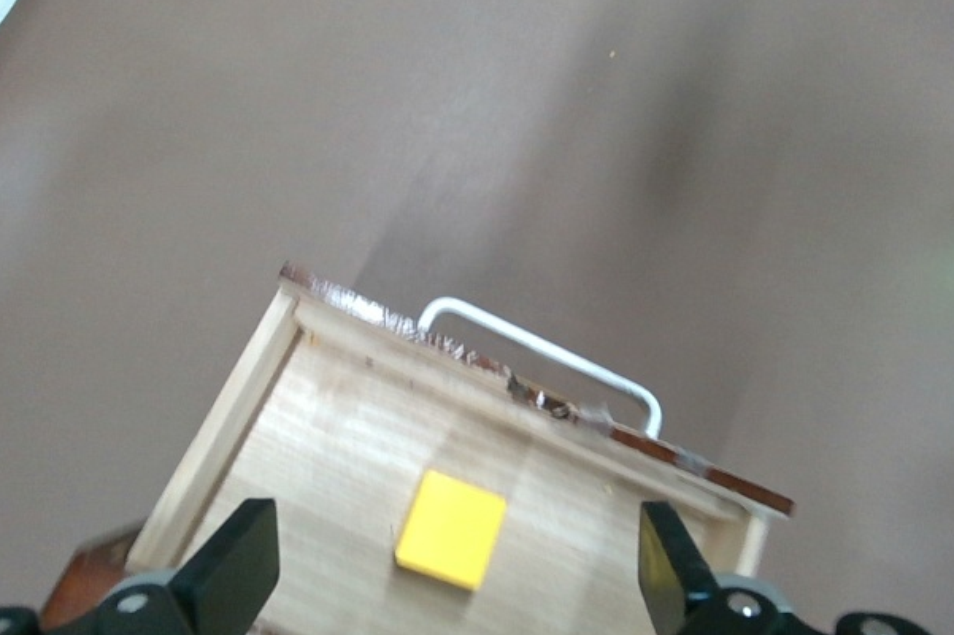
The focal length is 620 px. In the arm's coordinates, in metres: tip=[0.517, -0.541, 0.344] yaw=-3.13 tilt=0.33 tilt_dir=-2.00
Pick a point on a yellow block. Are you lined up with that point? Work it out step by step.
Yellow block: at (451, 529)
Going straight down, the gripper lands at: (433, 483)
Error right in the picture ≈ 0.011 m
Error up in the picture ≈ -0.024 m
Picture right, in the arm's axes = (cos(yaw), sin(yaw)) = (cos(-3.13), sin(-3.13)) = (-1.000, -0.012)
Picture up, in the arm's axes = (-sin(yaw), cos(yaw)) = (0.012, -1.000)
Move = error right × picture right + error up × picture up = 0.011 × (-1.000, -0.012) + (-0.024) × (0.012, -1.000) = (-0.011, 0.024) m
New position = tip + move = (0.517, -0.541) + (-0.011, 0.024) = (0.506, -0.517) m
Distance to move = √((-0.011)² + 0.024²) = 0.026 m
Lined up (within 0.02 m)? 0.026 ≥ 0.02, so no
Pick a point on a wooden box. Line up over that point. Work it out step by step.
Wooden box: at (342, 402)
Going straight down, the gripper lands at: (433, 483)
Error right in the picture ≈ -0.056 m
Error up in the picture ≈ 0.049 m
Picture right, in the arm's axes = (cos(yaw), sin(yaw)) = (cos(-3.13), sin(-3.13)) = (-1.000, -0.012)
Picture up, in the arm's axes = (-sin(yaw), cos(yaw)) = (0.012, -1.000)
Move = error right × picture right + error up × picture up = -0.056 × (-1.000, -0.012) + 0.049 × (0.012, -1.000) = (0.057, -0.048) m
New position = tip + move = (0.517, -0.541) + (0.057, -0.048) = (0.574, -0.589) m
Distance to move = √(0.057² + (-0.048)²) = 0.075 m
Lined up already (within 0.02 m)? 0.075 ≥ 0.02, so no
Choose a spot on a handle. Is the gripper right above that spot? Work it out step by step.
Handle: at (457, 307)
Going straight down, the gripper lands at: (433, 483)
Error right in the picture ≈ 0.028 m
Error up in the picture ≈ 0.136 m
Picture right, in the arm's axes = (cos(yaw), sin(yaw)) = (cos(-3.13), sin(-3.13)) = (-1.000, -0.012)
Picture up, in the arm's axes = (-sin(yaw), cos(yaw)) = (0.012, -1.000)
Move = error right × picture right + error up × picture up = 0.028 × (-1.000, -0.012) + 0.136 × (0.012, -1.000) = (-0.026, -0.136) m
New position = tip + move = (0.517, -0.541) + (-0.026, -0.136) = (0.491, -0.677) m
Distance to move = √((-0.026)² + (-0.136)²) = 0.138 m
Lined up (within 0.02 m)? 0.138 ≥ 0.02, so no
